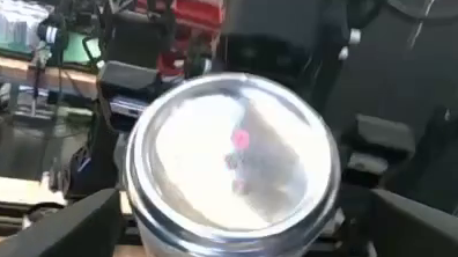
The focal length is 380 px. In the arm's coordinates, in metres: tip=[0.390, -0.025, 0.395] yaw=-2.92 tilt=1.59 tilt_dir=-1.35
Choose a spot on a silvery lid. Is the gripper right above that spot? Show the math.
Silvery lid: at (235, 167)
Going straight down, the gripper lands at: (248, 207)
Error right in the picture ≈ -0.008 m
Error up in the picture ≈ -0.004 m
Picture right, in the arm's axes = (cos(yaw), sin(yaw)) = (cos(-2.92), sin(-2.92)) = (-0.976, -0.220)
Picture up, in the arm's axes = (-sin(yaw), cos(yaw)) = (0.220, -0.976)
Move = error right * picture right + error up * picture up = -0.008 * (-0.976, -0.220) + (-0.004) * (0.220, -0.976) = (0.007, 0.006) m
New position = tip + move = (0.390, -0.025) + (0.007, 0.006) = (0.397, -0.019) m
Distance to move = sqrt(0.007^2 + 0.006^2) = 0.009 m
Lined up (within 0.02 m)? 0.009 < 0.02, so yes
